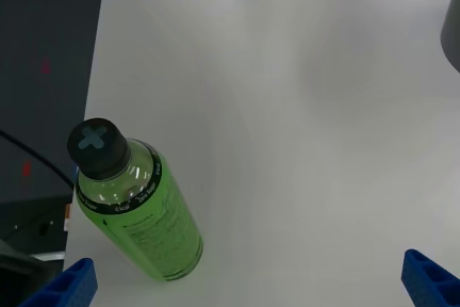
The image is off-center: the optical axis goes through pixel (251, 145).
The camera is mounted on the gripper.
What is the position of the bottle in millimeters, measured from the camera along the axes x right, y down, z forward?

(-73, 31, 259)

